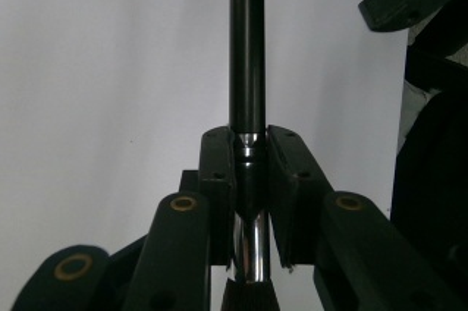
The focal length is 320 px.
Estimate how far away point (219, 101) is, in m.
0.207
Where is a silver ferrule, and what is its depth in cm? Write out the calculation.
Location: (251, 232)
Edge pixels: (250, 222), (250, 282)
Apparent size = 282 − 222 = 60 px
Physical size ≈ 1.6 cm
Distance = focal length × physical size ÷ apparent size = 320 × 1.6 ÷ 60 = 8.5 cm
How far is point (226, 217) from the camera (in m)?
0.072
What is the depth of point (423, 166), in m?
0.301
